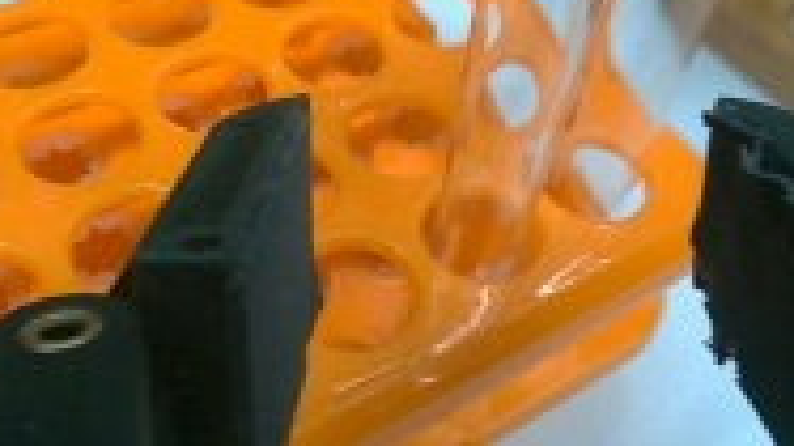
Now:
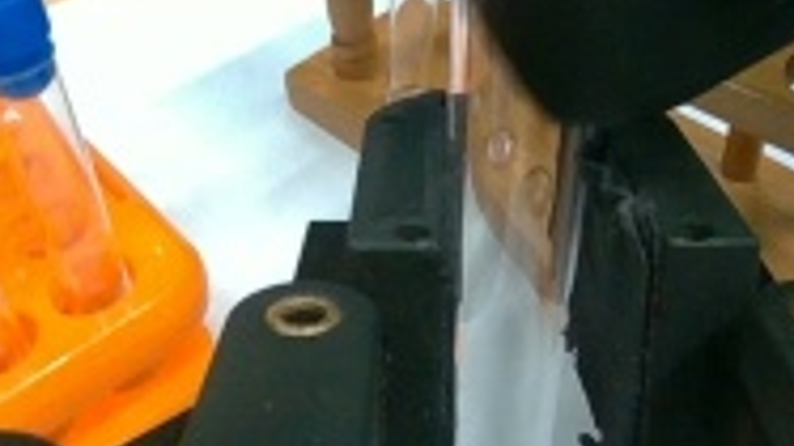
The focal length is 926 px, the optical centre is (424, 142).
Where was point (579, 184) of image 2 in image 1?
on the gripper
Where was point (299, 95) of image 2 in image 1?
out of view
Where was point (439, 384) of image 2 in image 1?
on the gripper
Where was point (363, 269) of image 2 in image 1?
on the gripper
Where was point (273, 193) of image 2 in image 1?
hidden
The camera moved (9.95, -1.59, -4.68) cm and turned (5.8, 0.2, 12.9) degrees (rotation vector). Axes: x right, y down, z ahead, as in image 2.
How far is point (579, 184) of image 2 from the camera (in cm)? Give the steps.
Same point in image 1: it moves with the camera, so can't triangulate
Depth ~ 8.0 cm
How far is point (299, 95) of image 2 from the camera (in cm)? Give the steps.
Same point in image 1: out of view, so can't triangulate
Depth ~ 30.4 cm
